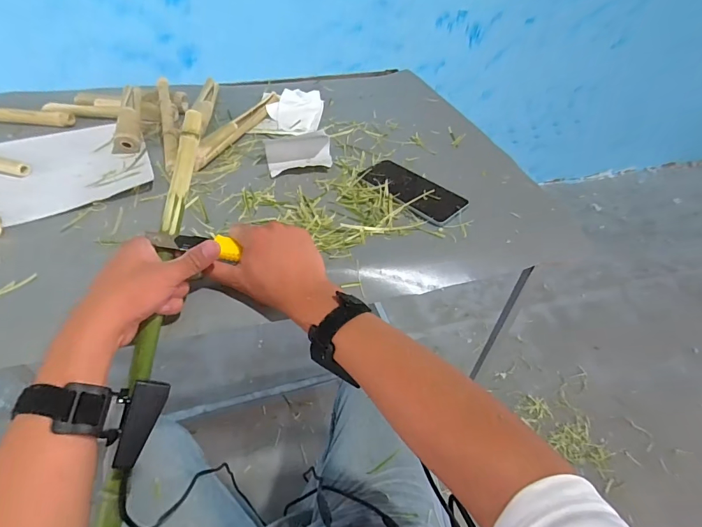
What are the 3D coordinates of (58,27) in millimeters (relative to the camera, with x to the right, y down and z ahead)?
(-824, -663, 1124)

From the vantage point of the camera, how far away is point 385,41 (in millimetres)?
1415

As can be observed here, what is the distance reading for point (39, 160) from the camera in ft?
2.043

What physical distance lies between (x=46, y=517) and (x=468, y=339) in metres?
1.434

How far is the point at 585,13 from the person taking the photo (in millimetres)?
1582

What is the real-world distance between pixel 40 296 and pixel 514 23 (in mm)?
1744

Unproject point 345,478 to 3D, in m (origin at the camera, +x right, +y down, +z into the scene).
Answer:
(-0.007, 0.315, 0.585)

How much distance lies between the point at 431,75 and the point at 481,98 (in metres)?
0.351

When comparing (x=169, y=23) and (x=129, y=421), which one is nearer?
(x=129, y=421)

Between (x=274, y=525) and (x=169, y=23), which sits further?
(x=169, y=23)

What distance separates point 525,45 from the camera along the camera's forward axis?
64.22 inches

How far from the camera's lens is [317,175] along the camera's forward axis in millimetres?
627

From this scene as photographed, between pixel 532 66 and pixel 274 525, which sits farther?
pixel 532 66

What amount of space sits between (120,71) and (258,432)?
1.171 m

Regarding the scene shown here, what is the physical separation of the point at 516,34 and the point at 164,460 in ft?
5.886

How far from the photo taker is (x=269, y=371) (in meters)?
1.343

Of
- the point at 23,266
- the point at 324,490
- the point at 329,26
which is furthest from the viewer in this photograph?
the point at 329,26

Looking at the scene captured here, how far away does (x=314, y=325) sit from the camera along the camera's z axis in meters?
0.388

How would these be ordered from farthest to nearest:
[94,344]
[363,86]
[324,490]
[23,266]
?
[363,86] → [324,490] → [23,266] → [94,344]

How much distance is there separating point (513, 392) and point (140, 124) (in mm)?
1369

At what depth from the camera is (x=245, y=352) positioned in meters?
1.340

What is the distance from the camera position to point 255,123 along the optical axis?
732 mm

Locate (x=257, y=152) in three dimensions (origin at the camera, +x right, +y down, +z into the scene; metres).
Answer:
(-0.155, -0.185, 0.666)
